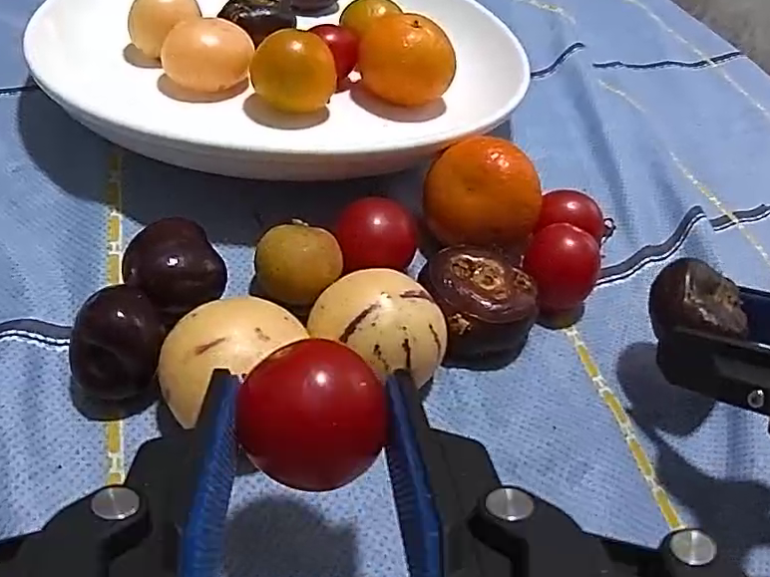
Working up from the photo's lower edge, would the red tomato located at 311,430 be met later than the orange located at 406,59? Format: JSON

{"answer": "no"}

Using a heat-style depth colormap where near is light and far is dark, would the orange located at 406,59 or the red tomato located at 311,430 be the darker patch? Answer the red tomato located at 311,430 or the orange located at 406,59. Format: JSON

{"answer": "the orange"}

